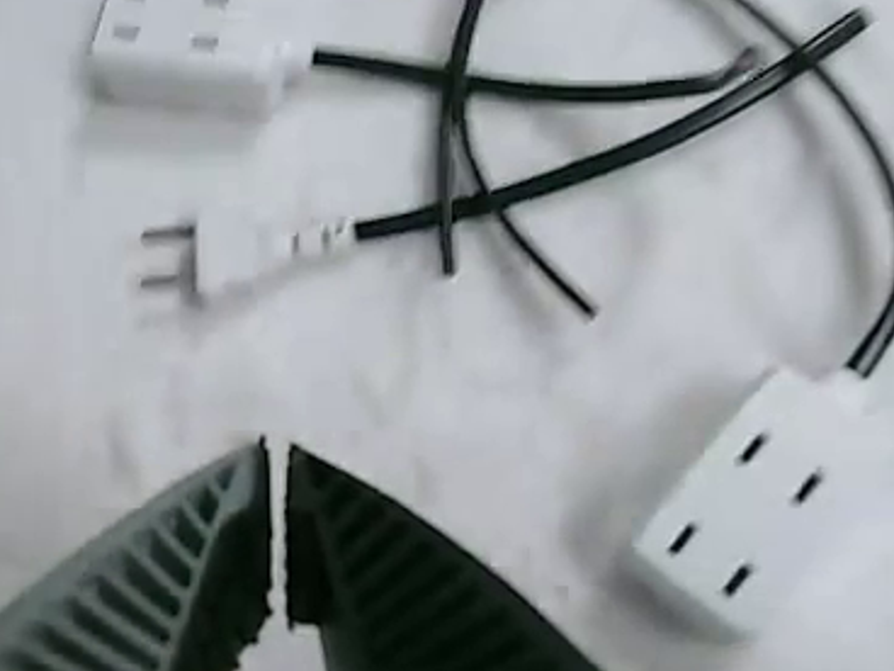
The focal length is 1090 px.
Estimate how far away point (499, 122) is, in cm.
26.8
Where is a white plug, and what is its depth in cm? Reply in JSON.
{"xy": [759, 504], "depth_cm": 21.2}
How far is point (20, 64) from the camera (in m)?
0.310
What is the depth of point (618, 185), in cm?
25.6
